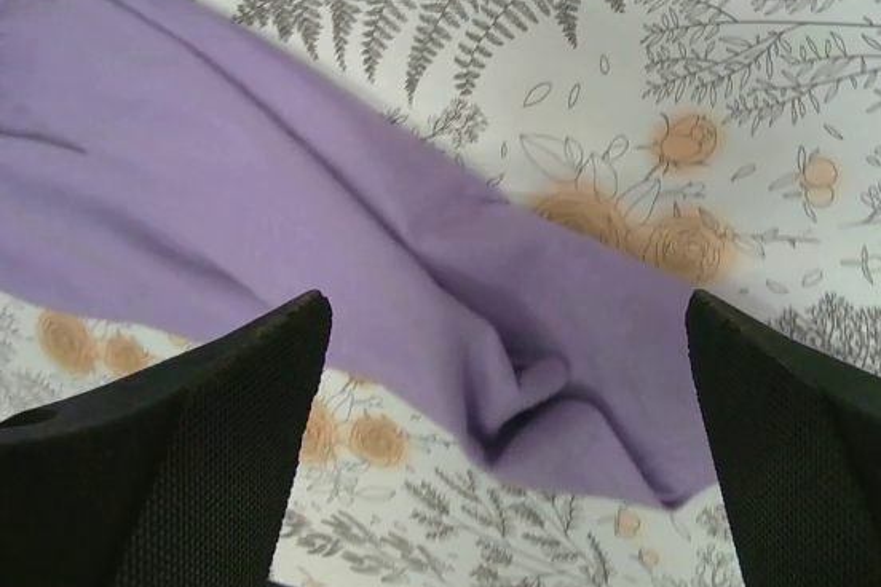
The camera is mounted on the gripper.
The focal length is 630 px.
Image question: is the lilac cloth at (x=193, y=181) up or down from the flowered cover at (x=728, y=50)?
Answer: down
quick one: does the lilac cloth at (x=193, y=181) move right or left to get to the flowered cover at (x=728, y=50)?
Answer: right
